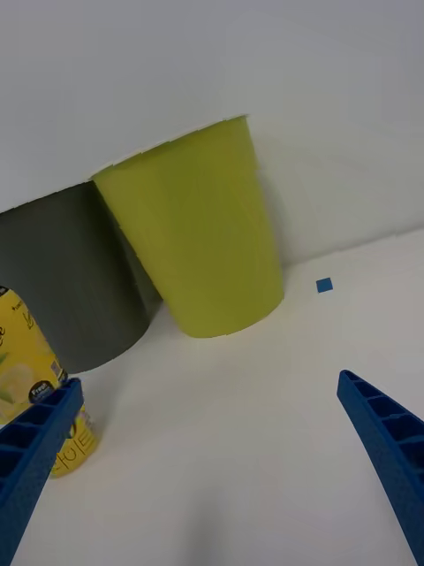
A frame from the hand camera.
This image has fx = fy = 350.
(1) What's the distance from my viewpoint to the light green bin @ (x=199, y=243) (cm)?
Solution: 37.8
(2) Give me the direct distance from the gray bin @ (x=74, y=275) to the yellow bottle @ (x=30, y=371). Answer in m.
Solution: 0.174
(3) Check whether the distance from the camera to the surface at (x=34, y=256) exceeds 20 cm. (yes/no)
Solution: yes
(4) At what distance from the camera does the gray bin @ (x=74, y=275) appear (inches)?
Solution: 16.9
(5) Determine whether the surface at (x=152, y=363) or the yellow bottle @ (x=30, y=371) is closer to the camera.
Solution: yellow bottle @ (x=30, y=371)
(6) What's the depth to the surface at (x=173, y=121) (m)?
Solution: 0.496
